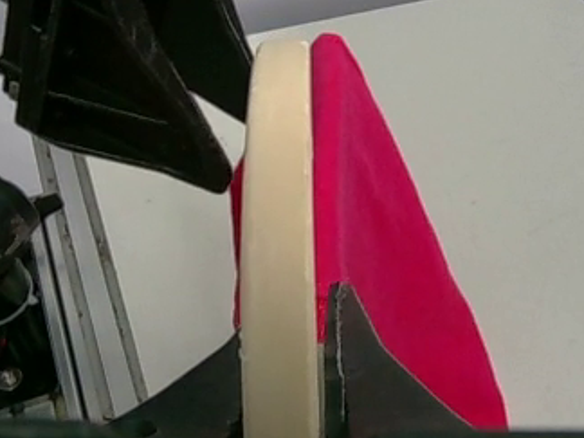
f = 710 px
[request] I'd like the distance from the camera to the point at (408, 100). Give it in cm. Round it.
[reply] The point at (408, 100) sits about 79 cm away.
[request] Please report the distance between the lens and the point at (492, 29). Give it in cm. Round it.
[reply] It's about 87 cm away.
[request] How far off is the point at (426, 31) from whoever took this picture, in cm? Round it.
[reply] I'd say 87 cm.
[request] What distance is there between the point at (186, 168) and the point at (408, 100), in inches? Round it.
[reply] 21 in
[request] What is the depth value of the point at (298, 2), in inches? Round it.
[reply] It's roughly 35 in from the lens.
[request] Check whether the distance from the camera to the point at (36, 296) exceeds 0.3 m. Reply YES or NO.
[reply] YES
